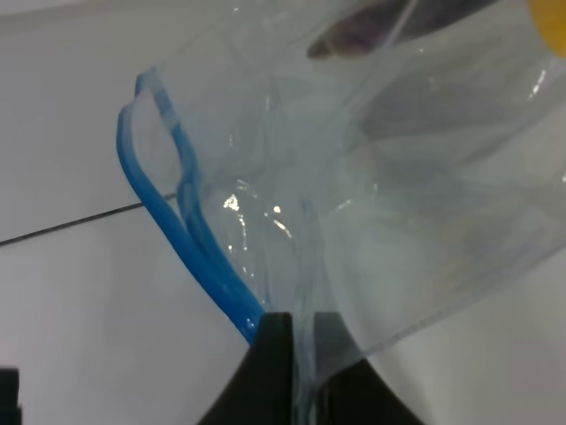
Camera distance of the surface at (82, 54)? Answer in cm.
About 46.3 centimeters.
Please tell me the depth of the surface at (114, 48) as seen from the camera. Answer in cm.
About 46.7 centimeters.
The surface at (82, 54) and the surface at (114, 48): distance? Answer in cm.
About 2.7 centimeters.
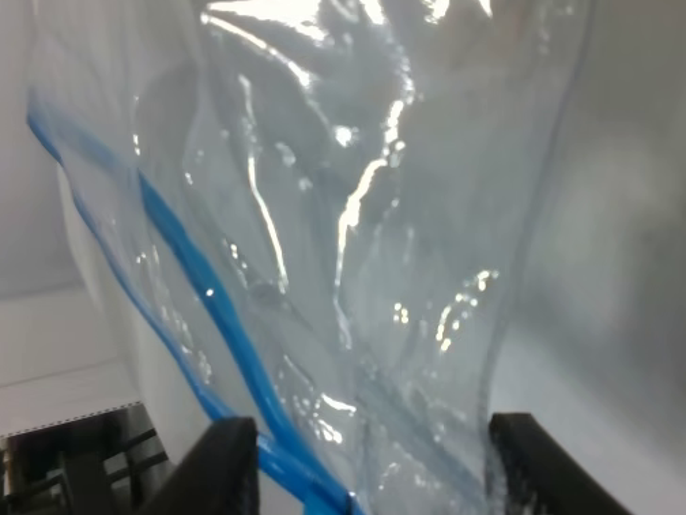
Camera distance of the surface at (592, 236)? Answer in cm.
About 13.2 centimeters.
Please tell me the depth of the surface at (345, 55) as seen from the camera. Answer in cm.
About 19.6 centimeters.
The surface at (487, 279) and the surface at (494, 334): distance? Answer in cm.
About 1.1 centimeters.
